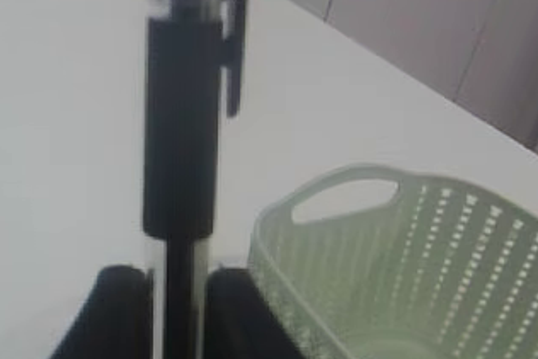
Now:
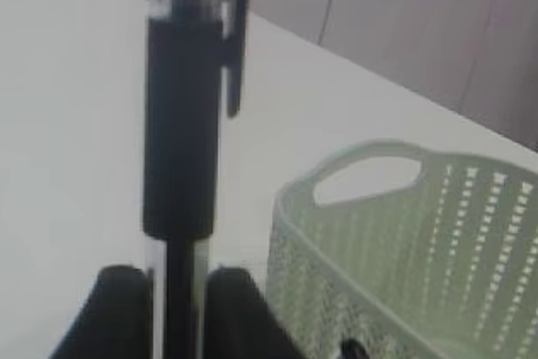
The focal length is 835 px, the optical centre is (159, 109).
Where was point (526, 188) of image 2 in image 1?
[495, 211]
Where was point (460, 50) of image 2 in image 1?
[469, 17]
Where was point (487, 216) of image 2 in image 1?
[457, 234]
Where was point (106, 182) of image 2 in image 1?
[104, 167]
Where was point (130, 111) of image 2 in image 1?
[132, 90]
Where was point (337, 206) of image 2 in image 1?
[315, 224]
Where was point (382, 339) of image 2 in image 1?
out of view
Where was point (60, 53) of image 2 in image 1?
[68, 24]
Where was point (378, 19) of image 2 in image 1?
out of view
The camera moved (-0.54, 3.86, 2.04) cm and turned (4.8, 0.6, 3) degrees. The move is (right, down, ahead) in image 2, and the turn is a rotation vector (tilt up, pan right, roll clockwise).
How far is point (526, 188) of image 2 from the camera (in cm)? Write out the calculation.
Same point in image 1: (495, 211)
Lens distortion: small
Corrected for the turn = (495, 211) rotated by (-4.8, -0.6, -3) degrees = (496, 264)
Shift in y = 264 - 188 = 76 px
Pixels from centre = 264 - 109 = 155 px
Depth = (focal length * move down - pixels from centre * move ahead) / shift = (835 * 3.86 - 155 * 2.04) / 76 = (3223.1 - 316.2) / 76 = 2906.9 / 76 = 38.2 cm
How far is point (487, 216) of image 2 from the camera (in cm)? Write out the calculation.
Same point in image 1: (457, 234)
Lens distortion: small
Corrected for the turn = (457, 234) rotated by (-4.8, -0.6, -3) degrees = (460, 290)
Shift in y = 290 - 216 = 74 px
Pixels from centre = 290 - 109 = 181 px
Depth = (focal length * move down - pixels from centre * move ahead) / shift = (835 * 3.86 - 181 * 2.04) / 74 = (3223.1 - 369.24) / 74 = 2853.86 / 74 = 38.6 cm
